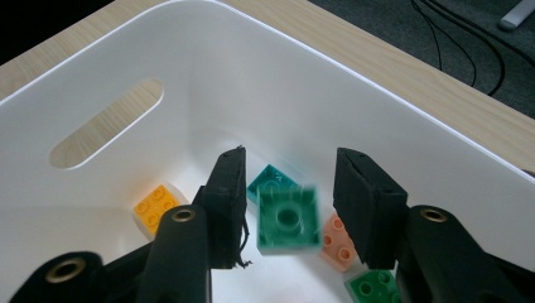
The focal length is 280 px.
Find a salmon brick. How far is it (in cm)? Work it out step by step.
Pixel: (337, 241)
Endpoints: (324, 226), (347, 269)
Size in pixels = √((347 − 324)² + (269 − 226)²) = 49 px
Physical size ≈ 3.5 cm
Depth = focal length × physical size / size in pixels = 280 × 3.5 / 49 = 20.0 cm
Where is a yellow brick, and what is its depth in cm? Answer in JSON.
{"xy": [155, 208], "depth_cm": 23.2}
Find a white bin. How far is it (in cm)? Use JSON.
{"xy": [191, 57], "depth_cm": 19.2}
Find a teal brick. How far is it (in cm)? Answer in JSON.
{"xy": [274, 181], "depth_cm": 23.5}
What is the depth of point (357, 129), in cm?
15.5
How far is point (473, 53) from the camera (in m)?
1.211
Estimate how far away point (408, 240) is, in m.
0.067
